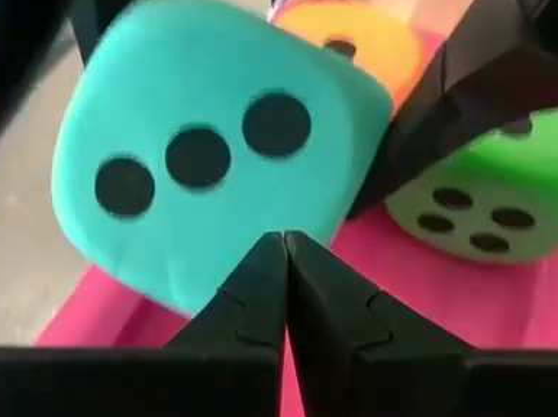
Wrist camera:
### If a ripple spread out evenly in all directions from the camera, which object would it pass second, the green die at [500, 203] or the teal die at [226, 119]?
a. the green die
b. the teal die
a.

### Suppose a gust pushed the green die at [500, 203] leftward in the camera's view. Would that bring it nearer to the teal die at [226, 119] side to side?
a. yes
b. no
a.

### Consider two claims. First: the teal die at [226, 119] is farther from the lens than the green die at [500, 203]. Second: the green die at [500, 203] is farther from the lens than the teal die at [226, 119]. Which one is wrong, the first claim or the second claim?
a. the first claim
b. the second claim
a.

